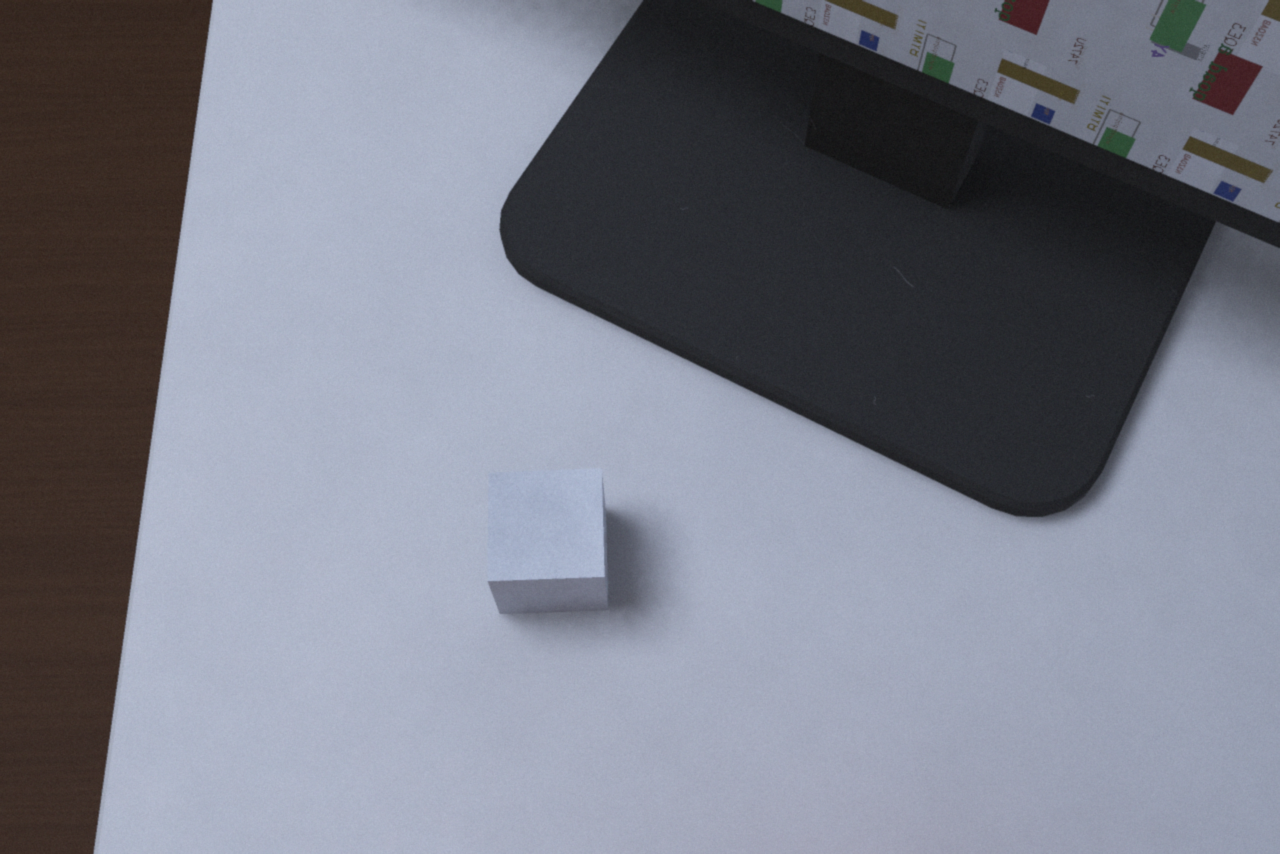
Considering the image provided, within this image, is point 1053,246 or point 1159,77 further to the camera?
point 1053,246

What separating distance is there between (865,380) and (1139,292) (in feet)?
0.324

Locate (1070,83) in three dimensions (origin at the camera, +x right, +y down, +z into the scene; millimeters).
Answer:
(119, -95, 386)

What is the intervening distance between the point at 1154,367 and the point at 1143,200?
6.0 centimetres

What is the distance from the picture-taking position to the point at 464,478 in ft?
1.485

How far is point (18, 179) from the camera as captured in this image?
1.537 m

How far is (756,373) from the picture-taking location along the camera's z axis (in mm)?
456

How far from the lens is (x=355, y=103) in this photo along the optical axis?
0.514 metres

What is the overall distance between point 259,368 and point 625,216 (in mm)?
135

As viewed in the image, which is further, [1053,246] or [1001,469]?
[1053,246]

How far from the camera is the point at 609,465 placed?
0.454 metres

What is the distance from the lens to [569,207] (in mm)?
482

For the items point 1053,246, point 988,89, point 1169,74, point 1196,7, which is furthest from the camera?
point 1053,246

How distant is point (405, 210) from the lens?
495mm

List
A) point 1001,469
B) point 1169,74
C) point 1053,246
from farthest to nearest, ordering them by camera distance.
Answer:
point 1053,246 → point 1001,469 → point 1169,74

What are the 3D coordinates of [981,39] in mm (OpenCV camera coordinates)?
(95, -108, 389)

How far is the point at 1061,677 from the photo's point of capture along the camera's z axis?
1.390ft

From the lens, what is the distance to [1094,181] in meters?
0.484

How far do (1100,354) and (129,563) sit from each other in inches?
44.00

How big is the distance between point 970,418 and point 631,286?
0.393 feet

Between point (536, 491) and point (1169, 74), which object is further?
point (536, 491)

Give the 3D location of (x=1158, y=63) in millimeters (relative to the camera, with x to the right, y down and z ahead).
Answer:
(135, -95, 364)

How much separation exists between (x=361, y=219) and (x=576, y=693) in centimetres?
18.7
